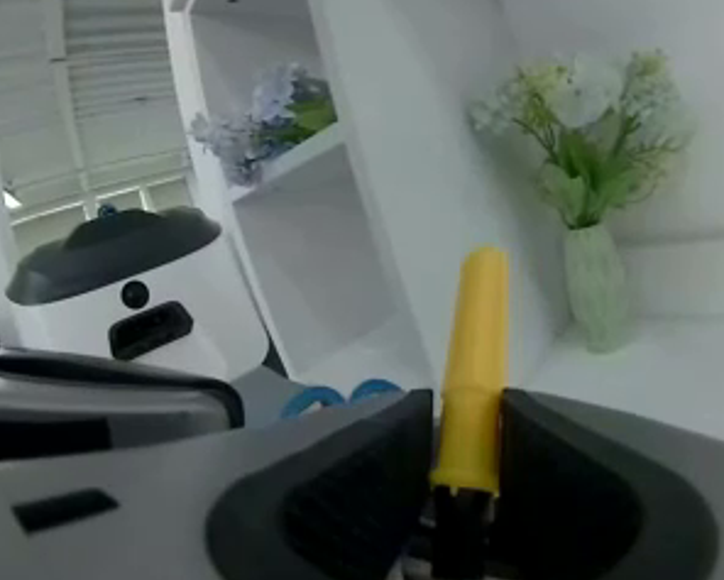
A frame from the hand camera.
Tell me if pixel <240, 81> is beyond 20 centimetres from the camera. Yep
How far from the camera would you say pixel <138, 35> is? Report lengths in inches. Approximately 87.0 inches.
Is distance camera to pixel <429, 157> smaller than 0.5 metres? Yep
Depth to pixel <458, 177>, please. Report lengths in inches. Roughly 10.8 inches from the viewpoint.
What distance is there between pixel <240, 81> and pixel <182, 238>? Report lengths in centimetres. approx 46.3 centimetres
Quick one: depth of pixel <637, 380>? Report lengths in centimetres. The depth is 25.5 centimetres.
